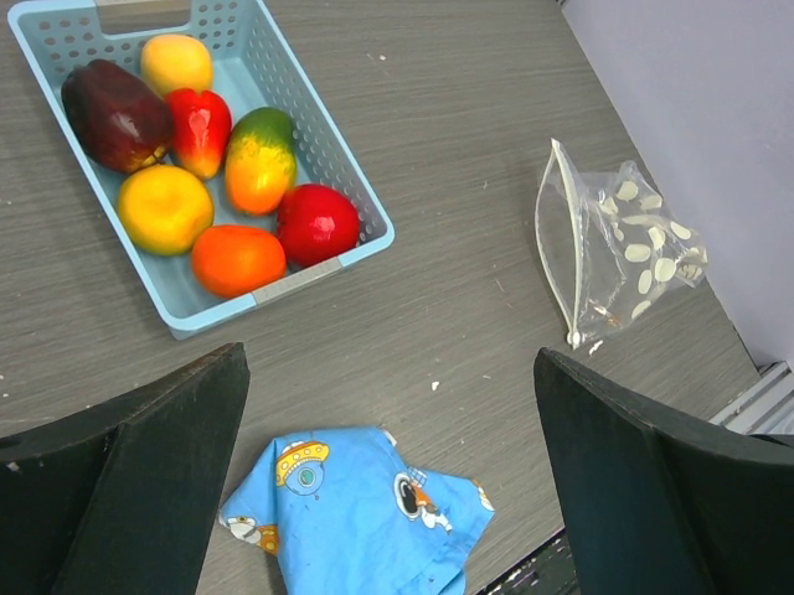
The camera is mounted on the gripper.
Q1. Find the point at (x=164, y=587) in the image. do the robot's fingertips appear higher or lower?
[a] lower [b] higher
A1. b

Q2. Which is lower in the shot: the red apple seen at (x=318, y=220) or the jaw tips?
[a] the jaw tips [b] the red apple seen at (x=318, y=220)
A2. a

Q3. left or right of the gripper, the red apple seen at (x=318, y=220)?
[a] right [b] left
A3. b

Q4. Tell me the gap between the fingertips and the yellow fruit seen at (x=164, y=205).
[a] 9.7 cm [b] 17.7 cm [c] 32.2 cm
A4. c

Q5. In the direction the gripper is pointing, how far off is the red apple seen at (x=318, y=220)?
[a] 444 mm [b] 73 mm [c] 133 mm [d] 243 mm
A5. d

